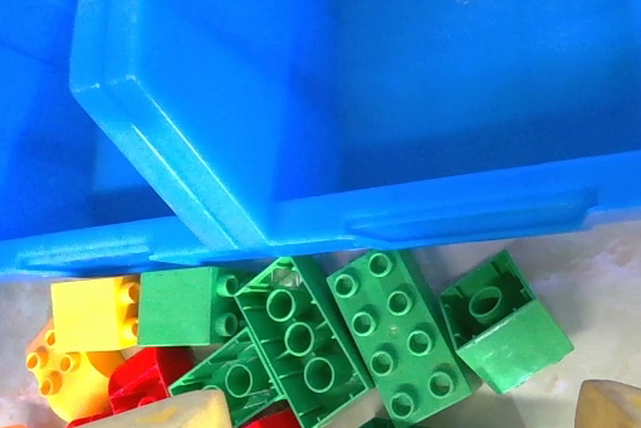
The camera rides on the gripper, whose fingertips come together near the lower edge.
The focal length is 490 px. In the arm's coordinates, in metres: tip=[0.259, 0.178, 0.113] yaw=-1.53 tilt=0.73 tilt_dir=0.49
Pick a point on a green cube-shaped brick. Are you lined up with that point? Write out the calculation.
Green cube-shaped brick: pixel (186, 307)
Going straight down, the gripper lands at: (484, 370)
Error right in the image ≈ -0.120 m
Error up in the image ≈ 0.025 m
Image right, in the arm's axes = (cos(yaw), sin(yaw)) = (cos(-1.53), sin(-1.53)) = (0.041, -0.999)
Image up, in the arm's axes = (-sin(yaw), cos(yaw)) = (0.999, 0.041)
Move = error right · image right + error up · image up = -0.120 · (0.041, -0.999) + 0.025 · (0.999, 0.041) = (0.020, 0.121) m
Goal = tip + move = (0.259, 0.178) + (0.020, 0.121) = (0.279, 0.299) m
Length of the move = √(0.020² + 0.121²) = 0.123 m
Lined up (within 0.02 m)? 0.123 ≥ 0.02, so no
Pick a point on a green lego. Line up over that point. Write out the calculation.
Green lego: pixel (505, 335)
Going straight down, the gripper lands at: (484, 370)
Error right in the image ≈ 0.008 m
Error up in the image ≈ 0.012 m
Image right, in the arm's axes = (cos(yaw), sin(yaw)) = (cos(-1.53), sin(-1.53)) = (0.041, -0.999)
Image up, in the arm's axes = (-sin(yaw), cos(yaw)) = (0.999, 0.041)
Move = error right · image right + error up · image up = 0.008 · (0.041, -0.999) + 0.012 · (0.999, 0.041) = (0.012, -0.008) m
Goal = tip + move = (0.259, 0.178) + (0.012, -0.008) = (0.271, 0.170) m
Length of the move = √(0.012² + (-0.008)²) = 0.014 m
Already lined up (within 0.02 m)? 0.014 < 0.02, so yes
